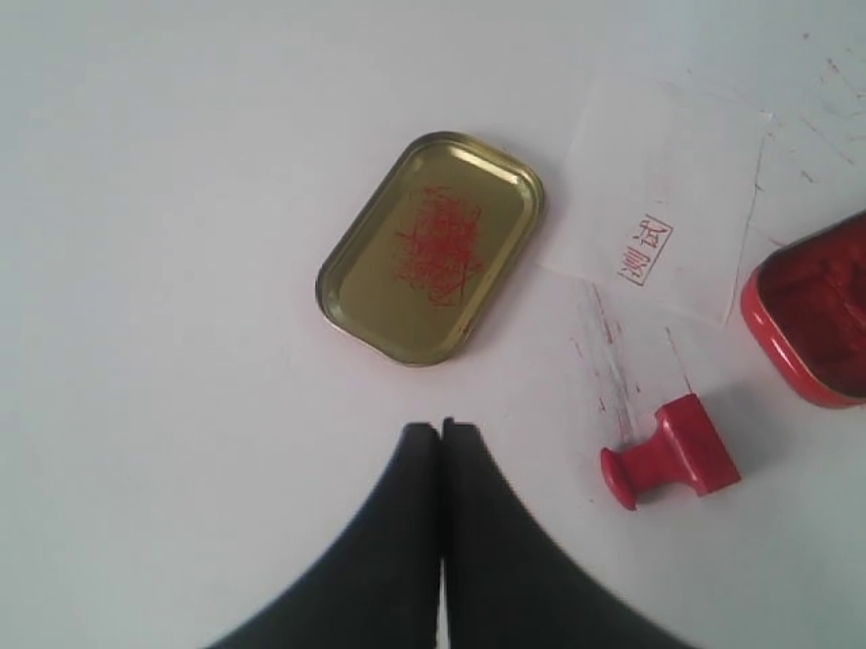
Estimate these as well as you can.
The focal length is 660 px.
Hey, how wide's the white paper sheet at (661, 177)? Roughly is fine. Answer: 102 mm.
